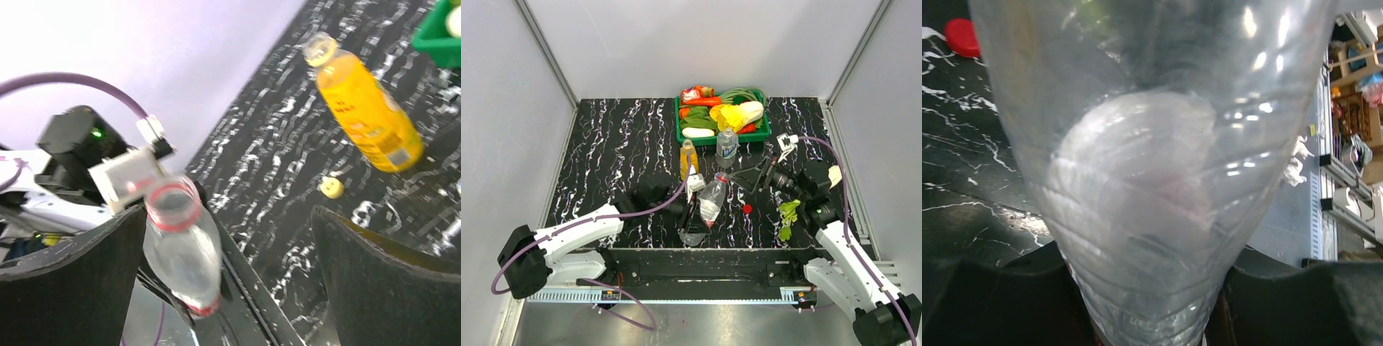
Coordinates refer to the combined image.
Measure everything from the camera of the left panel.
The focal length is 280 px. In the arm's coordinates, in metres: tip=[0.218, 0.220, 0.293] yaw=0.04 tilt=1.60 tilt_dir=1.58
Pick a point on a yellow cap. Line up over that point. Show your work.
Yellow cap: pixel (332, 188)
Going straight down, the gripper lands at: (413, 320)
Offset right in the picture ~ -0.034 m
Offset up in the picture ~ 0.190 m
Picture right, in the arm's axes = (cos(yaw), sin(yaw)) = (cos(0.04), sin(0.04)) = (0.999, 0.040)
Picture up, in the arm's axes = (-sin(yaw), cos(yaw)) = (-0.040, 0.999)
Move = offset right * picture right + offset up * picture up = -0.034 * (0.999, 0.040) + 0.190 * (-0.040, 0.999) = (-0.042, 0.188) m
New position = tip + move = (0.218, 0.220) + (-0.042, 0.188) = (0.176, 0.408) m
Distance to move = sqrt((-0.042)**2 + 0.188**2) = 0.193 m
Already lined up (within 0.02 m)? 0.193 >= 0.02, so no
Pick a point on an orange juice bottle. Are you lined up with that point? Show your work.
Orange juice bottle: pixel (364, 108)
Going straight down, the gripper lands at: (413, 320)
Offset right in the picture ~ 0.068 m, after correcting for the viewing angle (in raw pixels, the point is left of the landing spot)
Offset up in the picture ~ 0.168 m
Picture right, in the arm's axes = (cos(yaw), sin(yaw)) = (cos(0.04), sin(0.04)) = (0.999, 0.040)
Picture up, in the arm's axes = (-sin(yaw), cos(yaw)) = (-0.040, 0.999)
Move = offset right * picture right + offset up * picture up = 0.068 * (0.999, 0.040) + 0.168 * (-0.040, 0.999) = (0.061, 0.171) m
New position = tip + move = (0.218, 0.220) + (0.061, 0.171) = (0.279, 0.391) m
Distance to move = sqrt(0.061**2 + 0.171**2) = 0.182 m
Lined up (within 0.02 m)? 0.182 >= 0.02, so no
